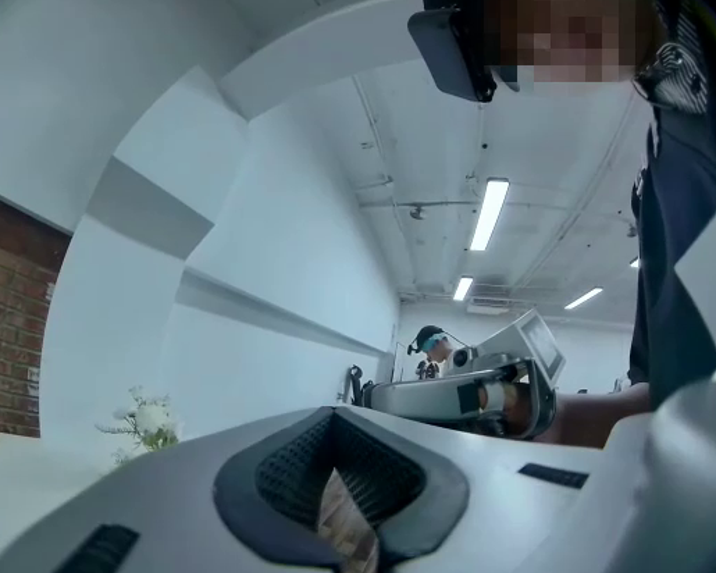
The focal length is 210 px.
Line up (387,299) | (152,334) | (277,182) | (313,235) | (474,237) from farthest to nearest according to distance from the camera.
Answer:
(387,299) > (474,237) > (313,235) > (277,182) > (152,334)

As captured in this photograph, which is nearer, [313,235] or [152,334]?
[152,334]

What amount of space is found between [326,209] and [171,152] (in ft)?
4.169

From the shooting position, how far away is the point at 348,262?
6.816ft

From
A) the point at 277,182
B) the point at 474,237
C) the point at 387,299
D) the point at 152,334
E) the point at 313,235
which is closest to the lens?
the point at 152,334

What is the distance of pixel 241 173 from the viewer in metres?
0.854

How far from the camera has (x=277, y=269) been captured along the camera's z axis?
1116 millimetres

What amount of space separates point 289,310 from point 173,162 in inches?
37.52

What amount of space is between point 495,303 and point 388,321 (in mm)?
2539

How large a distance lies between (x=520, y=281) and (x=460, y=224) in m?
2.157

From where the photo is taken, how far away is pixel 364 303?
2.545 metres

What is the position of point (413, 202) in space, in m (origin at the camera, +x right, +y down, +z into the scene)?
(0.627, -0.938, 2.296)

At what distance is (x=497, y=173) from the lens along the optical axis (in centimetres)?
187.0

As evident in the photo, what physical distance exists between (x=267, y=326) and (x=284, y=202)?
2.508 feet

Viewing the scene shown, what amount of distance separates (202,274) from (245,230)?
300 mm

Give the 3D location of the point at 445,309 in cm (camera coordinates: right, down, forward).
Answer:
(199.3, 49.4, 466.9)

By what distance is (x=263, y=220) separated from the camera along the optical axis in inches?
39.79

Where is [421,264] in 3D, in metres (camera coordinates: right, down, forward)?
(1.142, -0.391, 3.758)

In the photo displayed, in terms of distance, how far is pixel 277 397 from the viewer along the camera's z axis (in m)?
1.274

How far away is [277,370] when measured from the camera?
128.7 cm

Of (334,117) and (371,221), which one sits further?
(371,221)

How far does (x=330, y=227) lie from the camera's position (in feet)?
5.620

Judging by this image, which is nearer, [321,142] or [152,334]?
[152,334]
